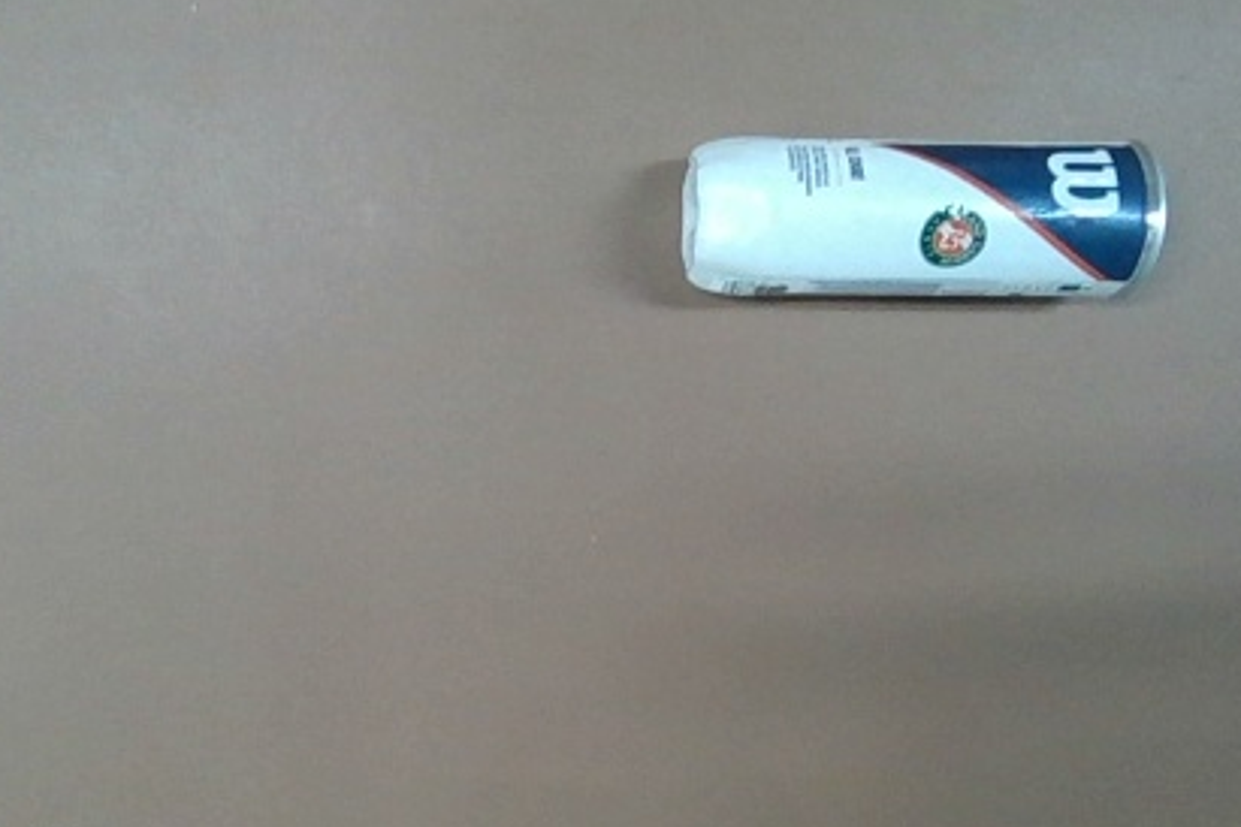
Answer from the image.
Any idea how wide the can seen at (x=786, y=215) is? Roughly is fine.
7 centimetres
